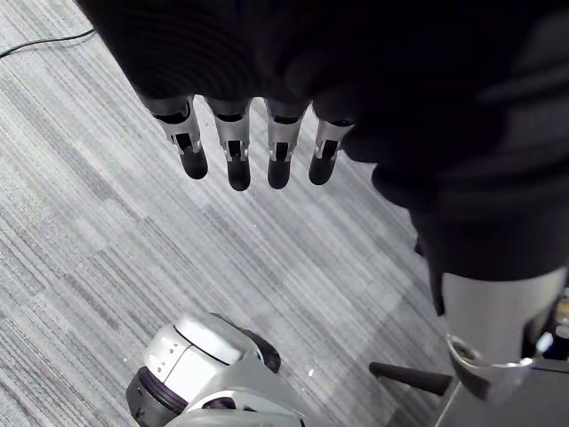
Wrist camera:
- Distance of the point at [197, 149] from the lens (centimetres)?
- 15.5cm
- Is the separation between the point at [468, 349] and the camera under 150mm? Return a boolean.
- True
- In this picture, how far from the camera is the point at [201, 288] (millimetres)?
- 556mm
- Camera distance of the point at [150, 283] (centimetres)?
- 53.1cm
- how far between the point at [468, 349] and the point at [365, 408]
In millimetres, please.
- 643mm
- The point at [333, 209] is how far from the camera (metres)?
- 0.691m
